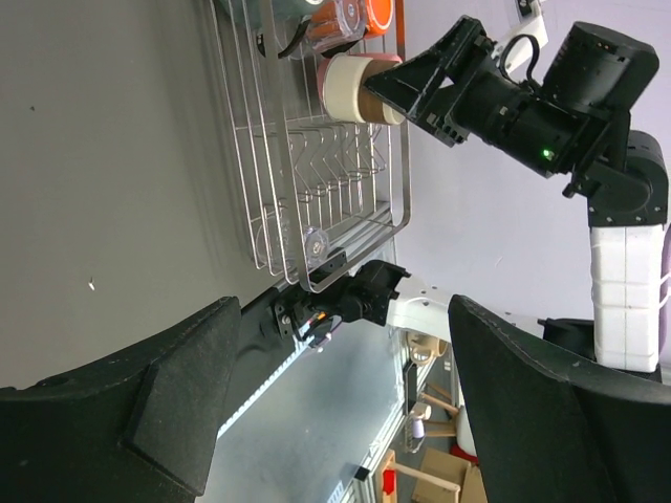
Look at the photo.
Q1. Point <96, 329> — depth?
A1. 37.1 cm.

Q2. Kindly provide the distance between point <224, 213> and point <96, 329>.
A2. 18.7 cm.

Q3. Estimate depth: point <451, 313>.
A3. 14.5 cm.

Q4. Report the depth value at point <224, 213>.
A4. 48.9 cm.

Q5. Find the real distance, not the image one, between point <385, 182> and point <182, 384>.
A5. 76.7 cm.

